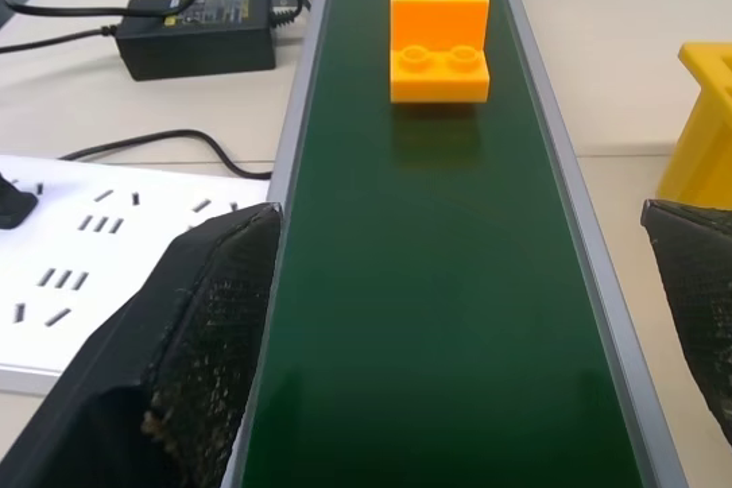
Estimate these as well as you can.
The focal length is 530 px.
Input: What's the block @ (425, 74)'s width?
Output: 1.7 centimetres
Input: Check the length of the block @ (425, 74).
Output: 3.2 centimetres
Input: From where this photo was taken, how far away is the block @ (425, 74)?
Output: 17.6 centimetres
